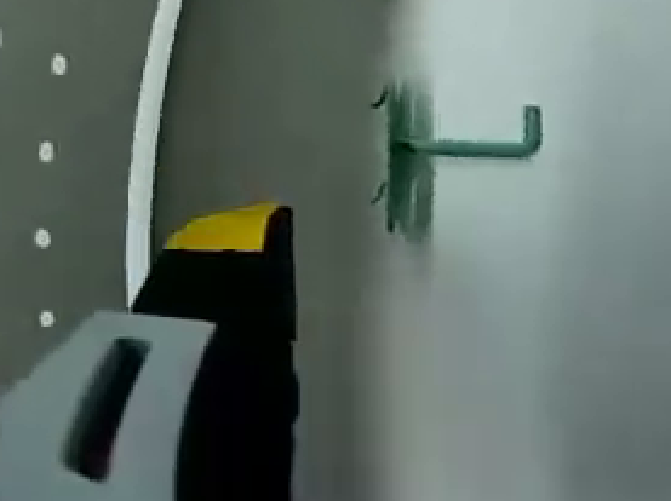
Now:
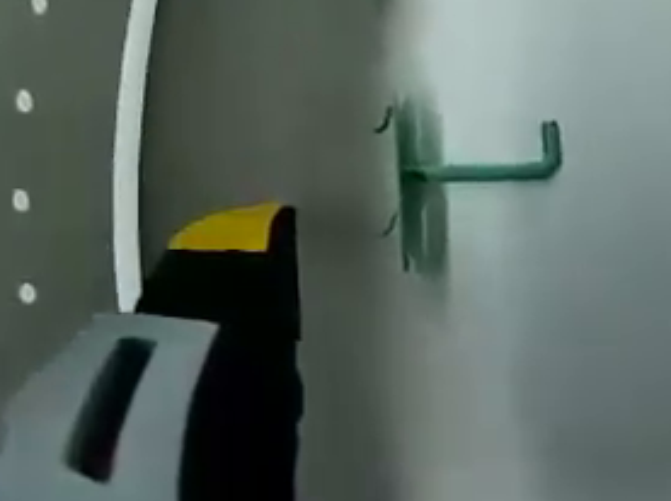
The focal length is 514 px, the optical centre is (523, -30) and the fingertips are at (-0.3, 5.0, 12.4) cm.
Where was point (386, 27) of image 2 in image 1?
[390, 18]
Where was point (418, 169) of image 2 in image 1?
[408, 141]
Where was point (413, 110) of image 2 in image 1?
[409, 92]
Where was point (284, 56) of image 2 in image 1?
[296, 41]
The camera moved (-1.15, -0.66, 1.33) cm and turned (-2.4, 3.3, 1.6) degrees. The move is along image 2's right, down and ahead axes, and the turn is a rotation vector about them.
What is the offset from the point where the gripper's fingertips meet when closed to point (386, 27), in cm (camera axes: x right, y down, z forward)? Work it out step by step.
Match in image 1: (390, 18)
Lens distortion: small
With the camera's turn undone = (390, 18) rotated by (2.4, -3.3, -1.6) degrees = (360, 1)
Shift in x = 360 − 386 = -26 px
Pixels from centre = 360 − 523 = -163 px
Depth = (focal length × move right − pixels from centre × move ahead) / shift = (514 × (-1.15) − (-163) × 1.33) / (-26) = (-591.1 − (-216.79)) / (-26) = -374.31 / (-26) = 14.4 cm
Right of the camera = (x − centre x) × depth / focal length = (386 − 523) × 14.4 / 514 = -3.8 cm
Down from the camera = (y − centre y) × depth / focal length = (27 − (-30)) × 14.4 / 514 = 1.6 cm
Offset = (right, down, depth) − fingertips = (-3.8, 1.6, 14.4) − (-0.3, 5.0, 12.4) = (-3.5, -3.4, 2.0) cm
Between the fingers? no
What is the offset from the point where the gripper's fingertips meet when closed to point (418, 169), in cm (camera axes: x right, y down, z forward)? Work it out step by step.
Match in image 1: (408, 141)
Lens distortion: significant, but it mostly cancels in the depth
With the camera's turn undone = (408, 141) rotated by (2.4, -3.3, -1.6) degrees = (383, 123)
Shift in y = 123 − 169 = -46 px
Pixels from centre = 123 − (-30) = 153 px
Depth = (focal length × move down − pixels from centre × move ahead) / shift = (514 × (-0.66) − 153 × 1.33) / (-46) = (-339.24 − 203.49) / (-46) = -542.73 / (-46) = 11.8 cm
Right of the camera ≈ -2.6 cm
Down from the camera ≈ 4.9 cm
Offset = (right, down, depth) − fingertips = (-2.6, 4.9, 11.8) − (-0.3, 5.0, 12.4) = (-2.3, -0.1, -0.6) cm
Between the fingers? maybe
